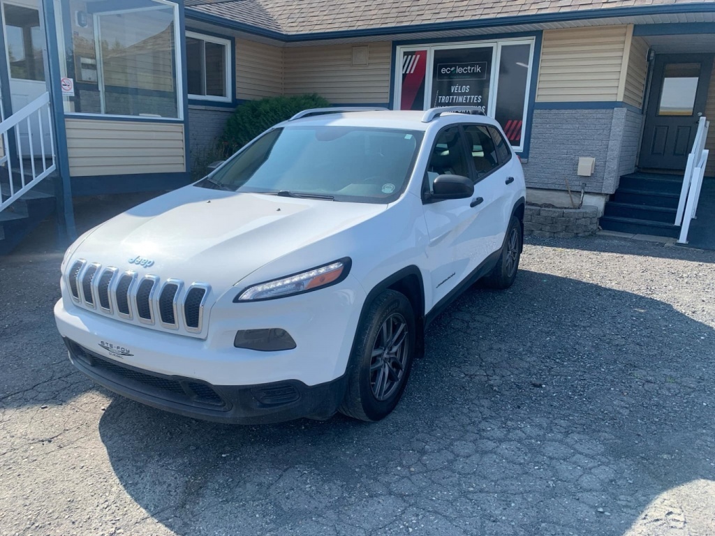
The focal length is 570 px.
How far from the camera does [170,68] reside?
27.5ft

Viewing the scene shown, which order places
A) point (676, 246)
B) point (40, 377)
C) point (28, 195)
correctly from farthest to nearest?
1. point (676, 246)
2. point (28, 195)
3. point (40, 377)

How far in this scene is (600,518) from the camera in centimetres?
262

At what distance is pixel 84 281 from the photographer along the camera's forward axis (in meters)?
3.05

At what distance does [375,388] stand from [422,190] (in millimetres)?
1325

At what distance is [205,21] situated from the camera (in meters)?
9.80

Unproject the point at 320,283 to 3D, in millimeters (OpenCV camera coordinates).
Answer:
(-179, 73, 2771)

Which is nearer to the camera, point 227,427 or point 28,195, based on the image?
point 227,427

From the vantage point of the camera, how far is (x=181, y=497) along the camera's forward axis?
272cm

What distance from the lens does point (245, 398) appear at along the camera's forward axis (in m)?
2.69

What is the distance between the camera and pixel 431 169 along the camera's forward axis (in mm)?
3994

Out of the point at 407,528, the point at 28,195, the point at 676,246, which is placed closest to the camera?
the point at 407,528

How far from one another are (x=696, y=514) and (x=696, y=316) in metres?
3.28

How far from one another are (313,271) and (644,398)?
8.23 ft

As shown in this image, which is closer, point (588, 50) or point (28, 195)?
point (28, 195)

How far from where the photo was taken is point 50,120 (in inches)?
268

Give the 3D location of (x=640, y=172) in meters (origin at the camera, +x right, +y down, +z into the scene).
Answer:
(5.67, -1.91, 11.38)

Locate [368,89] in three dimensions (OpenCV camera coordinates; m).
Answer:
(0.22, -3.62, 11.52)

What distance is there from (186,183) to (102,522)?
6763 millimetres

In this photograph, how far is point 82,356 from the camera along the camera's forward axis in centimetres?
320

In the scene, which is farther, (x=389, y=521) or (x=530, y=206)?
(x=530, y=206)

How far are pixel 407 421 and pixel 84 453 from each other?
5.93 ft

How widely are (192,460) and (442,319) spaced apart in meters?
2.77
